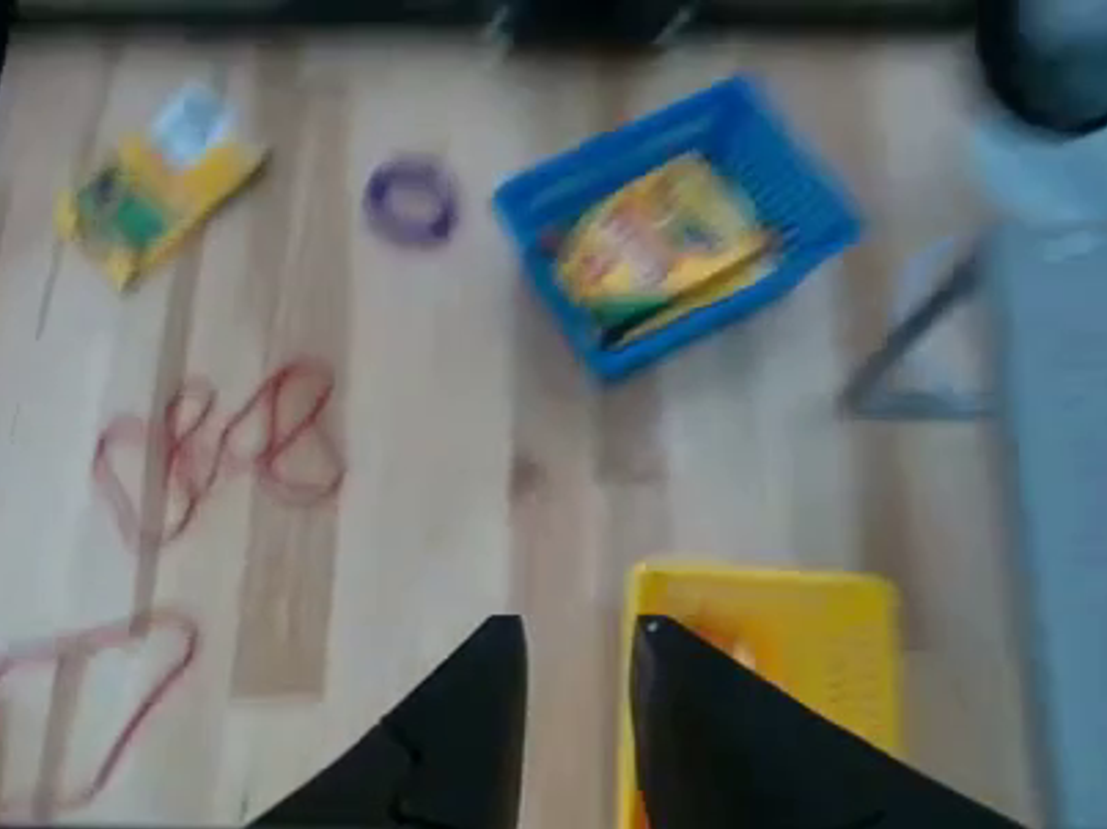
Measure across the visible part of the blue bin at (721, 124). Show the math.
Actual size ≈ 15.4 cm
Edges: (539, 291), (810, 156)
Size in pixels = √((810 − 539)² + (291 − 156)²) = 303 px
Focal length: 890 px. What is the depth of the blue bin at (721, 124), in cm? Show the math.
Distance = focal length × actual size ÷ size in pixels = 890 × 15.4 ÷ 303 = 45.2 cm
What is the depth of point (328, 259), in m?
0.504
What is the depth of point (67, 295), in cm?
50.0
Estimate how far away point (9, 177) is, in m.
0.525
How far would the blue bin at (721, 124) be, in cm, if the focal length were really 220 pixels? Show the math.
Distance = focal length × actual size ÷ size in pixels = 220 × 15.4 ÷ 303 = 11.2 cm
